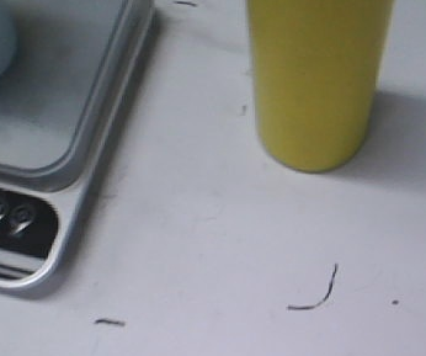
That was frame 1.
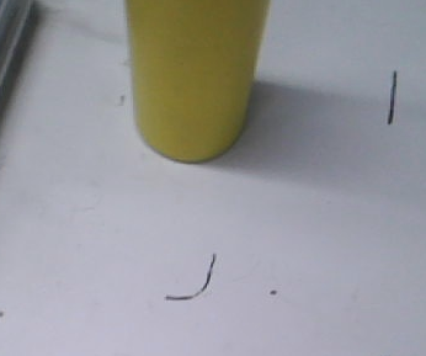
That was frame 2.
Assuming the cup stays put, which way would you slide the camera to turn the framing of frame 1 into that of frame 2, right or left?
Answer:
right
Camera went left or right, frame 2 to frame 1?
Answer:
left
